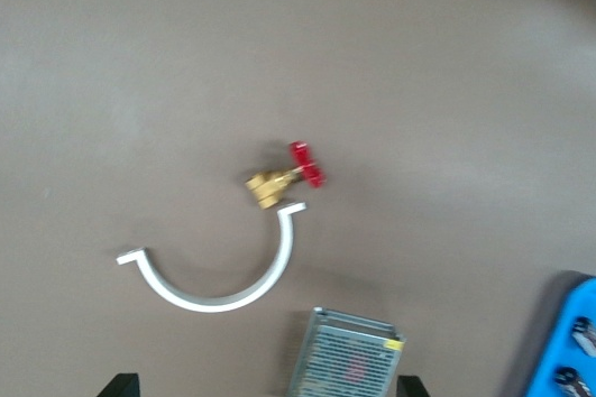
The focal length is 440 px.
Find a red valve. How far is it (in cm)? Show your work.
Position in the image: (308, 167)
Endpoints: (294, 143), (319, 187)
Apparent span = √((319 - 294)² + (187 - 143)²) = 51 px
True span ≈ 5.1 cm
Depth = focal length × true span / apparent span = 440 × 5.1 / 51 = 44.0 cm
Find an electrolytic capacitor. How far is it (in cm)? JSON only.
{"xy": [585, 331], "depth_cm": 53.4}
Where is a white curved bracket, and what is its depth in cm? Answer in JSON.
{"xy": [165, 291], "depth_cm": 45.6}
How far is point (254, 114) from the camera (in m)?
0.454
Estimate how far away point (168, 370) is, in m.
0.499
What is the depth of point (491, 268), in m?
0.533
